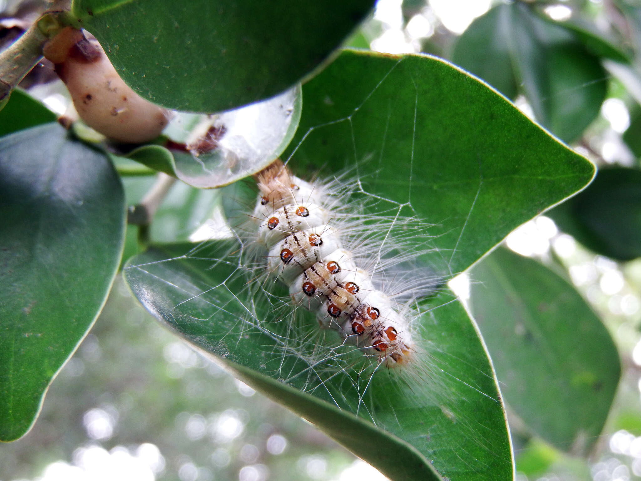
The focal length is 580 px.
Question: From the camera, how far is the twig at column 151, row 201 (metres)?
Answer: 0.082

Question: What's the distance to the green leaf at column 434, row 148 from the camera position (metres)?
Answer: 0.066

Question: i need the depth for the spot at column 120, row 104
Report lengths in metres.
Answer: 0.062

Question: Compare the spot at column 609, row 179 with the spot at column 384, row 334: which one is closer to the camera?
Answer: spot at column 384, row 334

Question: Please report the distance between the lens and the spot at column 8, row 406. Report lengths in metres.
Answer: 0.056

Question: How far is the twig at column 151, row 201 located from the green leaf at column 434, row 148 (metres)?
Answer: 0.041

